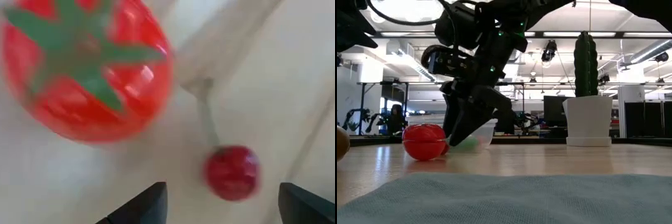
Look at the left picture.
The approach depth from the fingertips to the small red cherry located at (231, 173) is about 0.021 metres.
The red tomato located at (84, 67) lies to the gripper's left.
